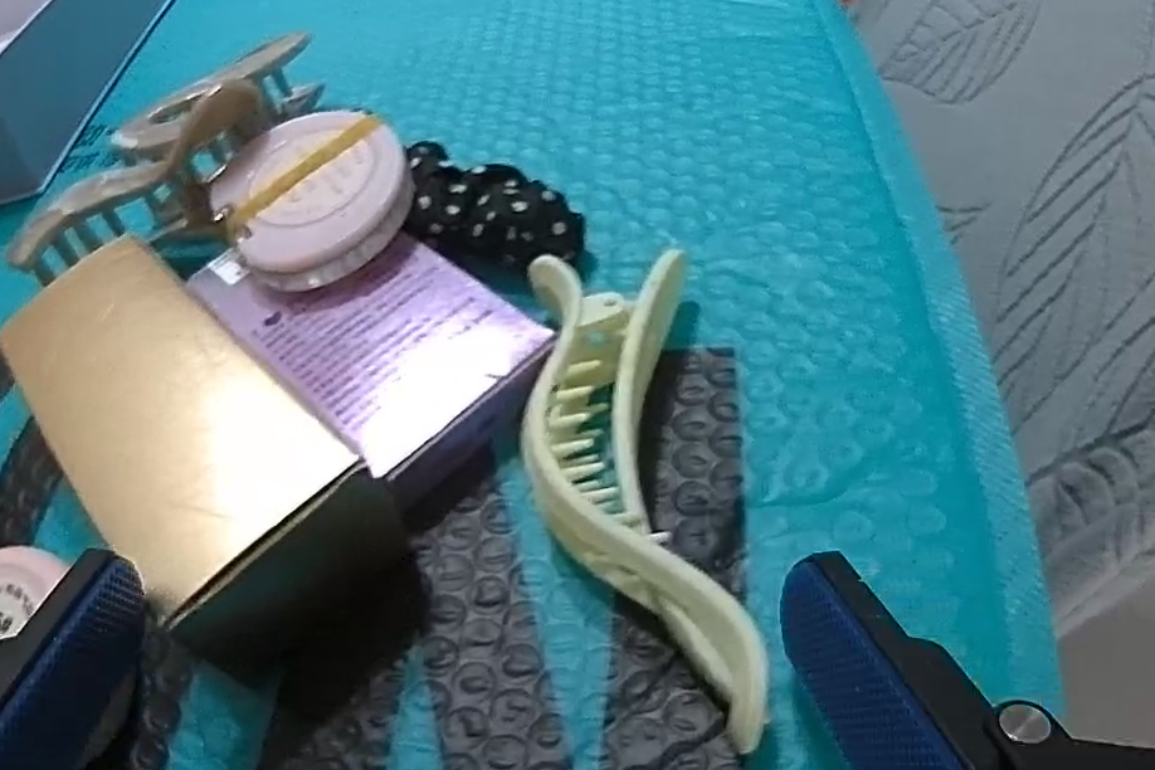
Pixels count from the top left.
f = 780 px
The round pink compact at pixel (307,232) won't move. To reach it, does the gold box at pixel (244,515) go up or down in the image? Format: JSON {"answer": "up"}
Toward the round pink compact at pixel (307,232): does the gold box at pixel (244,515) go closer to the camera or farther from the camera? Format: JSON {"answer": "farther"}
Does the gold box at pixel (244,515) have to shift right or left so it's in the horizontal middle of the photo? Format: JSON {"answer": "right"}
